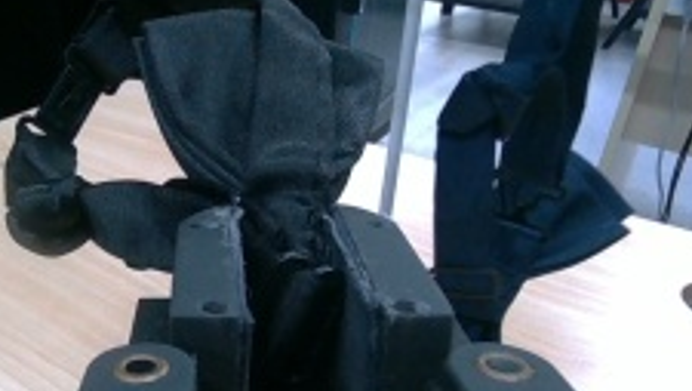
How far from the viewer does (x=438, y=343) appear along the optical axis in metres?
0.077

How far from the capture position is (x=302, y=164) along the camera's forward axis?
0.349ft

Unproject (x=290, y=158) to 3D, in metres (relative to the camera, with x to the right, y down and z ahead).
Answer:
(-0.009, -0.006, 0.107)

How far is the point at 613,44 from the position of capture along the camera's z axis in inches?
133.74

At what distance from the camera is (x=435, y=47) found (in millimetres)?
3265

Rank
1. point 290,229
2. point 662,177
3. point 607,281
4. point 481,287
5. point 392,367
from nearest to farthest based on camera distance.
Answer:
point 392,367, point 290,229, point 481,287, point 607,281, point 662,177

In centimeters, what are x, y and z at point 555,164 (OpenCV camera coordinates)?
(6.2, -0.9, 22.0)

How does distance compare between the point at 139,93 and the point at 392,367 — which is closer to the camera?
the point at 392,367

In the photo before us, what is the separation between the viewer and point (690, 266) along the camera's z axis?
1.484 feet

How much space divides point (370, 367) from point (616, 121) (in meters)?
1.526

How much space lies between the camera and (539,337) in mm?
369

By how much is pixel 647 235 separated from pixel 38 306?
0.390 metres

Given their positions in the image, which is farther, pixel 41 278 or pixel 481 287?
pixel 41 278

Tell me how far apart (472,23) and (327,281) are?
3.784m

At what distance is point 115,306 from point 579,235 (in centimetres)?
23.1

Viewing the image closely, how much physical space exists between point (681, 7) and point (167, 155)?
1161mm

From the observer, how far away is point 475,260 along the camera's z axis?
217 mm

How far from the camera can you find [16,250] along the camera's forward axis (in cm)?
38.4

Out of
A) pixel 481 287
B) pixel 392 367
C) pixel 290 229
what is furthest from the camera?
pixel 481 287

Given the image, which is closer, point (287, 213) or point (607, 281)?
point (287, 213)

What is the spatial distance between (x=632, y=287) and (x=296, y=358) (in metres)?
0.376

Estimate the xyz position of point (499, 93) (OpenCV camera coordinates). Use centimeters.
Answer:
(4.0, -2.7, 19.0)

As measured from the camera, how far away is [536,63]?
196mm
